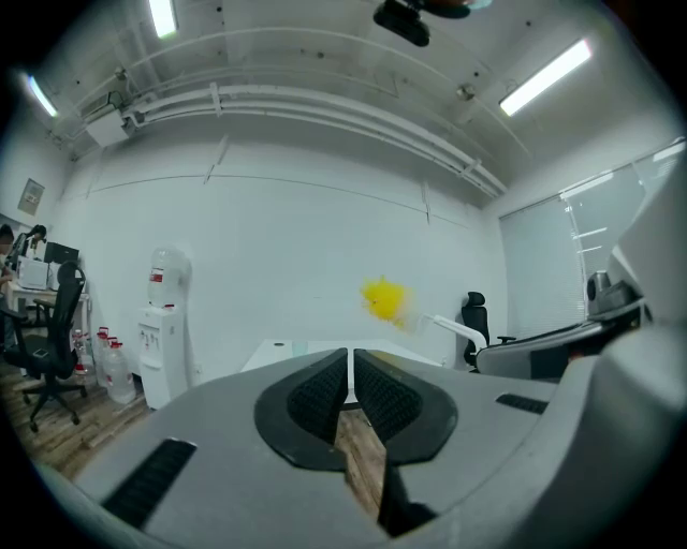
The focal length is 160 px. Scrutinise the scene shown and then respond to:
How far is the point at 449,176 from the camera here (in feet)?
7.073

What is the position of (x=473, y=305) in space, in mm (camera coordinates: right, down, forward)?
(1612, 415, 1733)

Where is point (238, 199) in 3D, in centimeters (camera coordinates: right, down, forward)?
(-98.8, -66.6, 124.9)

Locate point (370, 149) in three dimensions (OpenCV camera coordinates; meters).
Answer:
(0.304, -1.569, 1.761)

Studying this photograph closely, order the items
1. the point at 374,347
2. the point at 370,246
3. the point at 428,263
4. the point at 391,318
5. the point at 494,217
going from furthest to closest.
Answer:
1. the point at 494,217
2. the point at 428,263
3. the point at 370,246
4. the point at 374,347
5. the point at 391,318

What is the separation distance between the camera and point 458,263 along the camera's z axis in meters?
1.892

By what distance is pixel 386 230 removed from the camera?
64.10 inches

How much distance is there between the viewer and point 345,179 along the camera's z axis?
158.0cm

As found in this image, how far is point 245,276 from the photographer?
1196 mm

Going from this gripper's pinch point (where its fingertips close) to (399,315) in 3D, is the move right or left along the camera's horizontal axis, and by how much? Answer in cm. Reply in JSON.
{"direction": "right", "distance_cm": 5.9}

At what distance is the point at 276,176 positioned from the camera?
137.7 centimetres

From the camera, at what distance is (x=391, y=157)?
6.024ft

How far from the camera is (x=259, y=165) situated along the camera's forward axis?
1341 mm

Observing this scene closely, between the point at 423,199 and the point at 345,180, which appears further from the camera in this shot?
the point at 423,199

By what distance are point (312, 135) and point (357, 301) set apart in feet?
6.441

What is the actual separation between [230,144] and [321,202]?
4.278ft

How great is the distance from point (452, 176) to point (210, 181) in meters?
3.322

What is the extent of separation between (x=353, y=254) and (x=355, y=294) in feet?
1.197

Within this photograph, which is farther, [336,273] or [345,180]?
[345,180]

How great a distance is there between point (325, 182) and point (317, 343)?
4.823ft

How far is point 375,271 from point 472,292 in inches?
54.24

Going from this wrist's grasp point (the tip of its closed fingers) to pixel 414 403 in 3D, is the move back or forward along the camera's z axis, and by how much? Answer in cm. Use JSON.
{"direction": "back", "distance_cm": 5.8}

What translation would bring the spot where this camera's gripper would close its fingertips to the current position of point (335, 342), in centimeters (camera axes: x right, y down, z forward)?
(-8.8, 43.7, 96.6)

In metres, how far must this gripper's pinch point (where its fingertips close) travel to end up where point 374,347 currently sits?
1.005

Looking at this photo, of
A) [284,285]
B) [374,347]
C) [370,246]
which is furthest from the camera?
[370,246]

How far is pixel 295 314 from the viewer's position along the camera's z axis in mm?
1268
